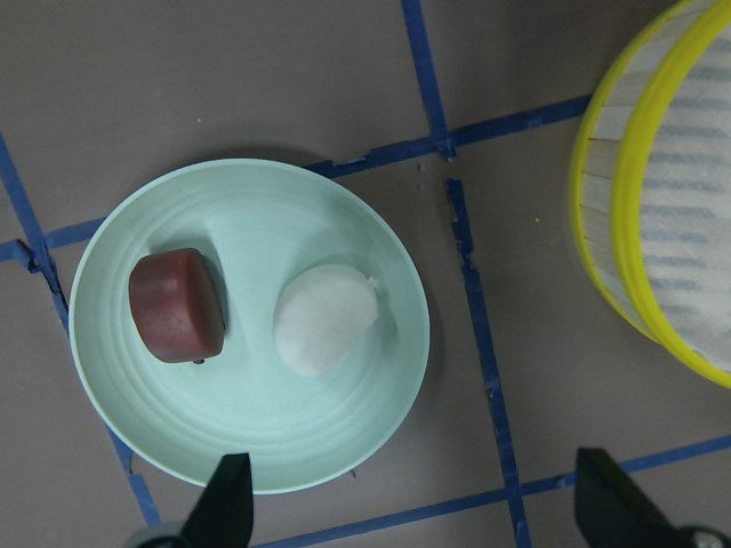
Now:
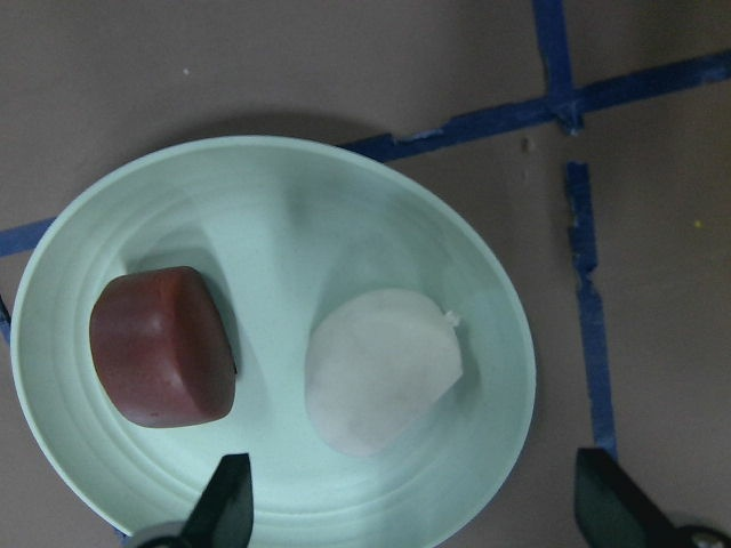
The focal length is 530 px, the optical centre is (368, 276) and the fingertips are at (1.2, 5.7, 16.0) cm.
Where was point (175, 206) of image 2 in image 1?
[187, 207]
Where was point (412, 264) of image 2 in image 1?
[347, 246]
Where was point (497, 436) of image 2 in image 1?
[409, 372]
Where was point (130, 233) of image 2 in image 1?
[156, 227]
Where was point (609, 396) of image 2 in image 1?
[491, 346]
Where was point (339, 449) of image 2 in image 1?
[296, 369]
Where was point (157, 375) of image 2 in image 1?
[173, 316]
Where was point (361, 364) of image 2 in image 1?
[310, 308]
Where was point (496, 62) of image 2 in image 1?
[397, 116]
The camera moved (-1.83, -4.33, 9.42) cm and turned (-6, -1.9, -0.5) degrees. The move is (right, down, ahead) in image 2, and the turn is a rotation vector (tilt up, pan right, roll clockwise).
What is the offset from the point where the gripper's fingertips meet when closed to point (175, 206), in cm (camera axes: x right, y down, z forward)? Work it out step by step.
Same point in image 1: (187, 207)
Lens distortion: small
Corrected for the turn = (187, 207) rotated by (6, 1.9, 0.5) degrees = (204, 149)
Disparity in y = 149 - 206 = -57 px
Pixels from centre = 149 - 276 = -127 px
Depth = (focal length * move down - pixels from centre * move ahead) / disparity = (530 * (-4.33) - (-127) * 9.42) / (-57) = (-2294.9 - (-1196.34)) / (-57) = -1098.56 / (-57) = 19.3 cm
Right of the camera = (x - centre x) * depth / focal length = (175 - 368) * 19.3 / 530 = -7.0 cm
Down from the camera = (y - centre y) * depth / focal length = (206 - 276) * 19.3 / 530 = -2.5 cm
Offset = (right, down, depth) - fingertips = (-7.0, -2.5, 19.3) - (1.2, 5.7, 16.0) = (-8.2, -8.2, 3.3) cm
Between the fingers? no
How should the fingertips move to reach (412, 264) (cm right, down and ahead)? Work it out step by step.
Same point in image 1: (347, 246)
Lens distortion: small
Corrected for the turn = (347, 246) rotated by (6, 1.9, 0.5) degrees = (365, 190)
Disparity in y = 190 - 264 = -74 px
Pixels from centre = 190 - 276 = -86 px
Depth = (focal length * move down - pixels from centre * move ahead) / disparity = (530 * (-4.33) - (-86) * 9.42) / (-74) = (-2294.9 - (-810.12)) / (-74) = -1484.78 / (-74) = 20.1 cm
Right of the camera = (x - centre x) * depth / focal length = (412 - 368) * 20.1 / 530 = 1.7 cm
Down from the camera = (y - centre y) * depth / focal length = (264 - 276) * 20.1 / 530 = -0.5 cm
Offset = (right, down, depth) - fingertips = (1.7, -0.5, 20.1) - (1.2, 5.7, 16.0) = (0.5, -6.2, 4.1) cm
Between the fingers? no
